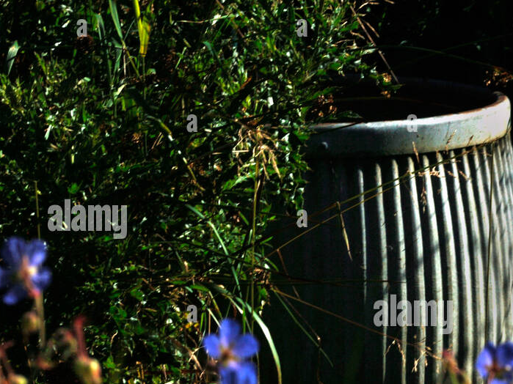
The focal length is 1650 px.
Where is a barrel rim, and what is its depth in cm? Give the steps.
Location: (423, 133)
Endpoints: (307, 146), (509, 113)
Apparent span = √((509 − 307)² + (146 − 113)²) = 205 px
Real span ≈ 34.8 cm
Distance from the camera = focal length × real span / apparent span = 1650 × 34.8 / 205 = 280.1 cm
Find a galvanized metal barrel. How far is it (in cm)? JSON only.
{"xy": [397, 253], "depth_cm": 281.5}
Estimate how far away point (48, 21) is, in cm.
262.2
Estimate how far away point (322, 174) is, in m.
2.800
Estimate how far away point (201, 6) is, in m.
2.659
